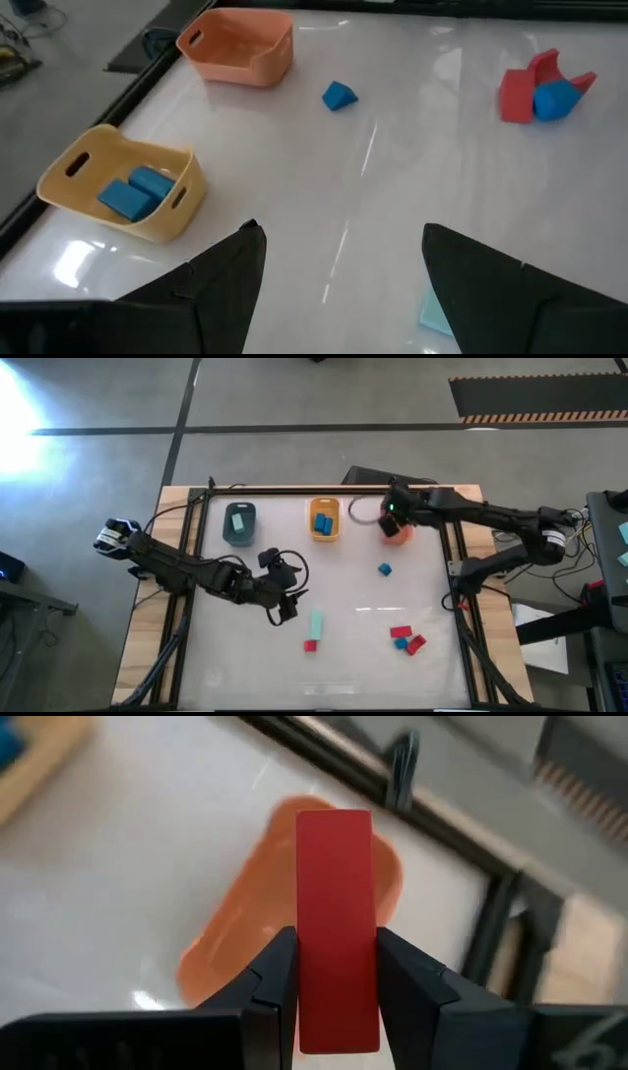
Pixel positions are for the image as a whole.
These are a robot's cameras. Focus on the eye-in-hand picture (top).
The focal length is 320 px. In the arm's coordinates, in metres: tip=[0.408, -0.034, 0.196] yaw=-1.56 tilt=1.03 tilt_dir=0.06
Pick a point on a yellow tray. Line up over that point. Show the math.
Yellow tray: at (181, 197)
Spot straight below the gripper: (350, 348)
Gap right in the image ≈ -0.159 m
Gap up in the image ≈ 0.132 m
Image right, in the arm's axes = (cos(yaw), sin(yaw)) = (cos(-1.56), sin(-1.56)) = (0.011, -1.000)
Image up, in the arm's axes = (-sin(yaw), cos(yaw)) = (1.000, 0.011)
Move = gap right · image right + gap up · image up = -0.159 · (0.011, -1.000) + 0.132 · (1.000, 0.011) = (0.130, 0.160) m
Target = tip + move = (0.408, -0.034) + (0.130, 0.160) = (0.538, 0.126) m
Distance to move = √(0.130² + 0.160²) = 0.206 m
Lined up already (within 0.02 m)? 0.206 ≥ 0.02, so no
